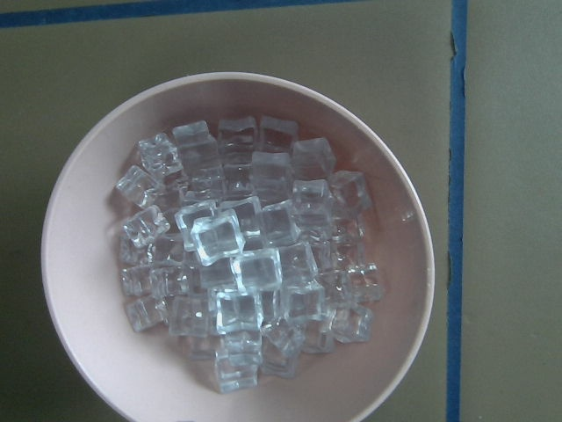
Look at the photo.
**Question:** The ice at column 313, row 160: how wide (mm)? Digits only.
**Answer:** 26

